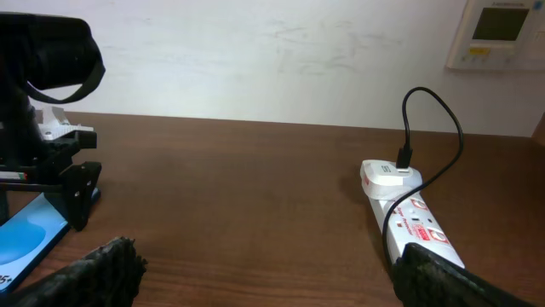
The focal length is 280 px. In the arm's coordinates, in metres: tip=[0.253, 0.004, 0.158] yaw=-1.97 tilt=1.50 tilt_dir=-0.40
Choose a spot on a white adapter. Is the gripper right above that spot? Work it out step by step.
White adapter: at (388, 182)
Going straight down, the gripper lands: below the image
Error right in the image: about 0.149 m
Error up in the image: about 0.219 m
Image right, in the arm's axes = (cos(yaw), sin(yaw)) = (cos(-1.97), sin(-1.97)) = (-0.389, -0.921)
Image up, in the arm's axes = (-sin(yaw), cos(yaw)) = (0.921, -0.389)
Move = error right * image right + error up * image up = 0.149 * (-0.389, -0.921) + 0.219 * (0.921, -0.389) = (0.144, -0.222) m
Target = tip + move = (0.253, 0.004) + (0.144, -0.222) = (0.397, -0.218) m
Distance to move = sqrt(0.144^2 + (-0.222)^2) = 0.265 m
Lined up (within 0.02 m)? 0.265 >= 0.02, so no
